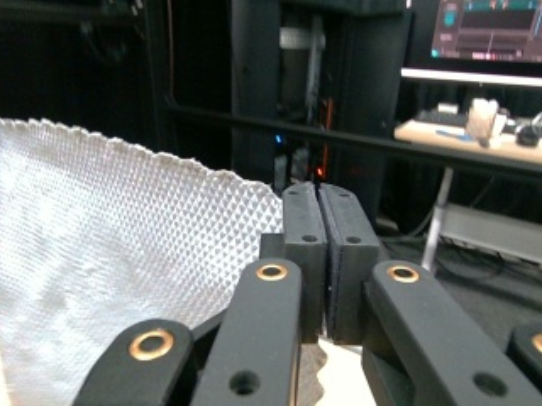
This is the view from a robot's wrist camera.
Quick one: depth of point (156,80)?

132.2 cm

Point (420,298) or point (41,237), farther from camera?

point (41,237)

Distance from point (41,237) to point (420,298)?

20.0 cm

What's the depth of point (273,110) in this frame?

147.5 cm

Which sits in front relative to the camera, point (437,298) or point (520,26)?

point (437,298)

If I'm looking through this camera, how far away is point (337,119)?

189.4 cm

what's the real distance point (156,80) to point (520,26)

122.7 cm

